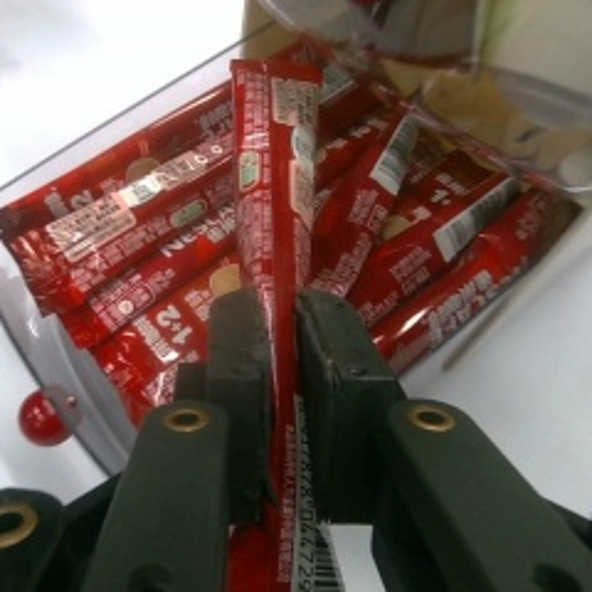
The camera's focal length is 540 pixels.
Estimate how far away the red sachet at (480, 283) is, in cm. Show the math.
Actual size ~ 1.3 cm
Endpoints: (459, 260), (492, 297)
Size in pixels = sqrt((492 - 459)**2 + (297 - 260)**2) = 50 px
Depth = focal length * actual size / size in pixels = 540 * 1.3 / 50 = 14.0 cm
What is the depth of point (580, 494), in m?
0.187
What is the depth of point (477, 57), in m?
0.119
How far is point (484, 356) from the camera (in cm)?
21.6
